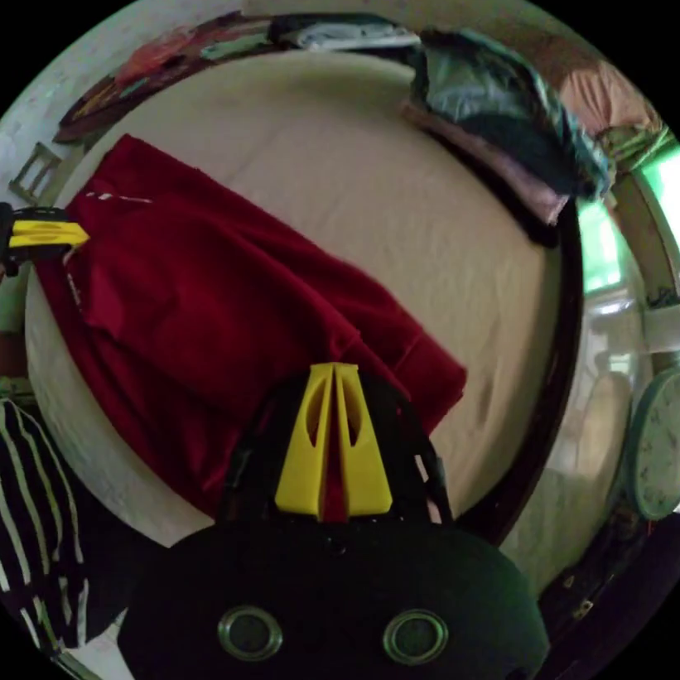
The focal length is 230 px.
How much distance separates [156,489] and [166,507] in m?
0.022

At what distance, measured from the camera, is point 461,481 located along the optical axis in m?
0.188

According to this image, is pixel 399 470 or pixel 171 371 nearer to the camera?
pixel 399 470

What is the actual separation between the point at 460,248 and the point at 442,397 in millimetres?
155

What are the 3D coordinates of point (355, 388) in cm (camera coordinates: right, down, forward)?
(0.7, 2.1, 10.0)

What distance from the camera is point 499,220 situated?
229 millimetres

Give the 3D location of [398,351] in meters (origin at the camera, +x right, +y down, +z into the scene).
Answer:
(0.045, 0.008, 0.174)

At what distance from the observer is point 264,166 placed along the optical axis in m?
0.209

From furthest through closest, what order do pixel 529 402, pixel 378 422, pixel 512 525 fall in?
pixel 529 402 → pixel 512 525 → pixel 378 422

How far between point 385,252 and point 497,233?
5.97 inches

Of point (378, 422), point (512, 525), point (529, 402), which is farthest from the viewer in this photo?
point (529, 402)

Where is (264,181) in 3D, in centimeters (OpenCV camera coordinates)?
(-7.6, -16.6, 20.6)

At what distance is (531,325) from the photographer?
0.216m

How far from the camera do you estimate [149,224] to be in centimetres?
18.0

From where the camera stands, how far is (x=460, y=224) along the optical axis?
0.724 feet

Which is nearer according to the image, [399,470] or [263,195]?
[399,470]

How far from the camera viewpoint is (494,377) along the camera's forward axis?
20.3 cm

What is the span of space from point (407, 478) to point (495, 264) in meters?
0.253

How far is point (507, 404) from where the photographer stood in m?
0.202

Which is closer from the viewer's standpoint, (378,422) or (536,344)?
(378,422)

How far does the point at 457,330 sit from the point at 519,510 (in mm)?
199

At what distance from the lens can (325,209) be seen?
0.680ft
